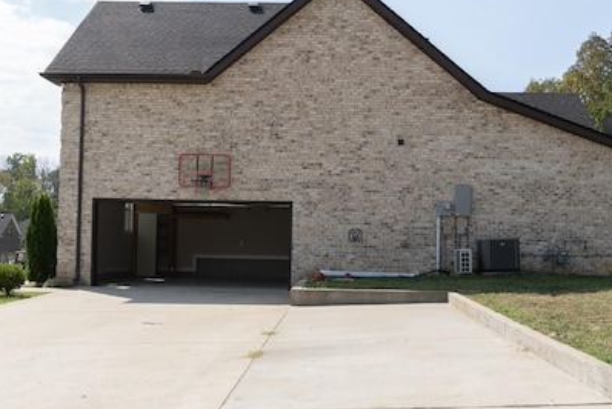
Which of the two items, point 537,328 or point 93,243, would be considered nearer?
point 537,328

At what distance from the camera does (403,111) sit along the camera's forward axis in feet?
59.8

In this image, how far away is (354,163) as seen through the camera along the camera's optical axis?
1813 cm

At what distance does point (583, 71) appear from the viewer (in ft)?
152

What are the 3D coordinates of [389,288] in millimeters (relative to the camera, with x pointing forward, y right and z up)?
(14927, 1933, -1932)

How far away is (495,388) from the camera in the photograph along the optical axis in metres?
6.30

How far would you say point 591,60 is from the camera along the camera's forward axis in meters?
46.4

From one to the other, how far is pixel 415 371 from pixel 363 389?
979 millimetres

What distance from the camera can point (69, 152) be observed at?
18694mm

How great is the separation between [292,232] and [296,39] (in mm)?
5454

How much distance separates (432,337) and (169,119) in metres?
11.7

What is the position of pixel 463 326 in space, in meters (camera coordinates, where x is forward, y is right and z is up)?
(10.30, 2.52, -1.95)

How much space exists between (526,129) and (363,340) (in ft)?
36.1

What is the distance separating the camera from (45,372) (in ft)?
25.0

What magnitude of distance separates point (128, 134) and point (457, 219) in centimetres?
955

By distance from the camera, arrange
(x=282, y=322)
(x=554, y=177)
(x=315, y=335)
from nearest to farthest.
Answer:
(x=315, y=335)
(x=282, y=322)
(x=554, y=177)

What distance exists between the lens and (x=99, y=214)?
63.7ft

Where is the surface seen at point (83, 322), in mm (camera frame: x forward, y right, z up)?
(11917, -4076, -2161)

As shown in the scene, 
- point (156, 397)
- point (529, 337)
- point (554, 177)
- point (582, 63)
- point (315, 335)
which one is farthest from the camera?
point (582, 63)

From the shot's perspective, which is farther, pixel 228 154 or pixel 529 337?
pixel 228 154

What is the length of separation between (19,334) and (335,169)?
9893 millimetres

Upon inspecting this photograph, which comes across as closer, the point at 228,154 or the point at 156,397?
the point at 156,397

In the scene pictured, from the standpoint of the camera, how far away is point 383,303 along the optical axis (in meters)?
14.1
